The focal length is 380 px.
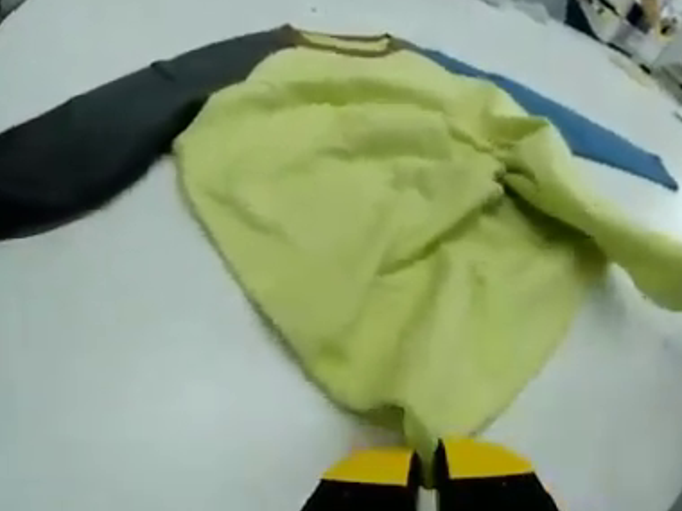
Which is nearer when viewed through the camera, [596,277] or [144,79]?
[596,277]

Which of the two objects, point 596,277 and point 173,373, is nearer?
point 173,373

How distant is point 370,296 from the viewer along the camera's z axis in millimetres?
177

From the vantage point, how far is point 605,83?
646 mm

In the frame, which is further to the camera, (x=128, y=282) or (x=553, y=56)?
(x=553, y=56)

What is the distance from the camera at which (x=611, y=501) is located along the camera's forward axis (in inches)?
4.96

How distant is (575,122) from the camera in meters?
0.392

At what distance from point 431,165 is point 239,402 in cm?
18.3

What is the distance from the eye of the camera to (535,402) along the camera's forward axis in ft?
0.518

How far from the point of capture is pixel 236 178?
0.203 m

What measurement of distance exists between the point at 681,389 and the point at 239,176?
32.4 centimetres

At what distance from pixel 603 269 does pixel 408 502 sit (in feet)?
0.783

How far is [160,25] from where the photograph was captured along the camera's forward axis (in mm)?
318

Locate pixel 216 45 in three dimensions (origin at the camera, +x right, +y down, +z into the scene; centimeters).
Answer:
(-12.3, -18.7, 29.8)

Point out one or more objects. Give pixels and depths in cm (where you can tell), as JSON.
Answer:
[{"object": "white table", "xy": [112, 375], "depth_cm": 13.1}, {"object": "sweater", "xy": [381, 216], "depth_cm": 20.9}, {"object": "dark grey sleeve", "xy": [6, 185]}, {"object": "blue sleeve", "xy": [580, 124], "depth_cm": 39.5}]

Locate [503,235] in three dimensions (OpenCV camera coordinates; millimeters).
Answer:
(96, -12, 212)

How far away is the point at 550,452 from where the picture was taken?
0.142 meters

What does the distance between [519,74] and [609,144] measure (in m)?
0.160
